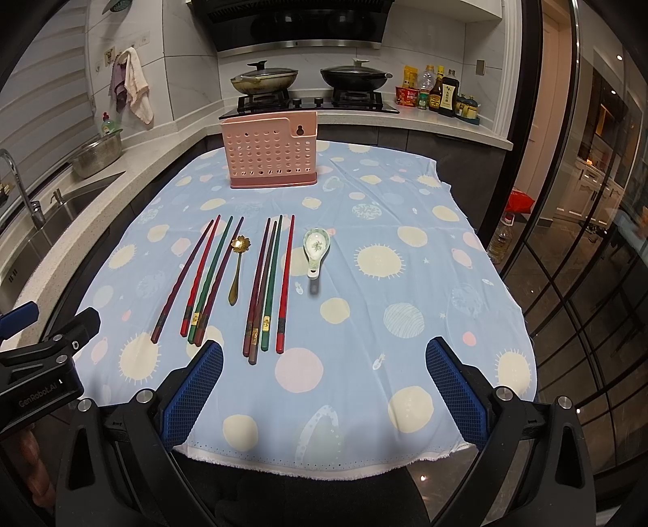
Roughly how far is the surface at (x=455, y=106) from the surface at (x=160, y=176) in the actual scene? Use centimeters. Roughly 134.1 cm
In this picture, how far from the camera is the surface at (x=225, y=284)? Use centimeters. Roughly 30.5 cm
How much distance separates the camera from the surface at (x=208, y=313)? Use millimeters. Roughly 272 mm
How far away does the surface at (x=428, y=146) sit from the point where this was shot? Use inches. Roughly 34.4 in
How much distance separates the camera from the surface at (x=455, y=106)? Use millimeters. Roughly 959 mm
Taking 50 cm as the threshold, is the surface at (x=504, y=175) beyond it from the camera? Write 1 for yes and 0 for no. 1
